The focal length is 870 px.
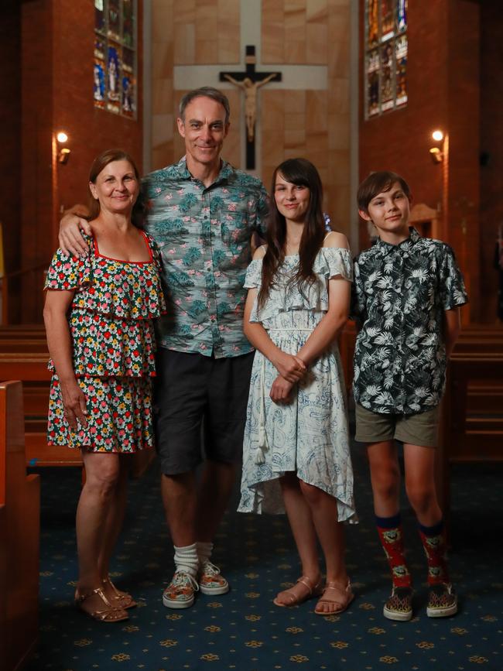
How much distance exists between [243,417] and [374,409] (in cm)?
59

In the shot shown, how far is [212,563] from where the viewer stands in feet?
11.9

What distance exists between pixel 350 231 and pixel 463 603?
45.6 ft

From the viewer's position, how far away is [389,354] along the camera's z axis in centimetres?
304

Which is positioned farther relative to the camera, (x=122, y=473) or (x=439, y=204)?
(x=439, y=204)

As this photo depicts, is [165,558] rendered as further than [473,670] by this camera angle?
Yes

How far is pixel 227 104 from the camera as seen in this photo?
3336 millimetres

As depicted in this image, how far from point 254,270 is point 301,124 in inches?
572

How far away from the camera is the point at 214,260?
333 cm

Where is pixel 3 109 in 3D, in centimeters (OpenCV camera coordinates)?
(-414, -377, 1453)

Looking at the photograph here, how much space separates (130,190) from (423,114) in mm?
12638

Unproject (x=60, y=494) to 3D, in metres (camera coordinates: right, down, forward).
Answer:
(-1.09, 0.91, 4.98)

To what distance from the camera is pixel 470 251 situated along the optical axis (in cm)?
1390

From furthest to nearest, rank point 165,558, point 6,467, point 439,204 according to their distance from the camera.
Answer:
point 439,204 > point 165,558 > point 6,467

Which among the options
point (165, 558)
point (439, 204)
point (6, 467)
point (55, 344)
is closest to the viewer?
point (6, 467)

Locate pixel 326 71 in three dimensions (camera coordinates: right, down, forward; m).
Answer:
(1.49, -5.21, 17.22)

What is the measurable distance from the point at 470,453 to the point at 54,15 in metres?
12.5

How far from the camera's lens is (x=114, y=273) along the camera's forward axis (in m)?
3.08

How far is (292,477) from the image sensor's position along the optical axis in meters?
3.24

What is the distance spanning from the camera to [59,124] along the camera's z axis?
47.3 ft

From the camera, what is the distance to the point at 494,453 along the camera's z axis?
12.8ft

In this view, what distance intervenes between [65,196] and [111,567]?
11.6 m
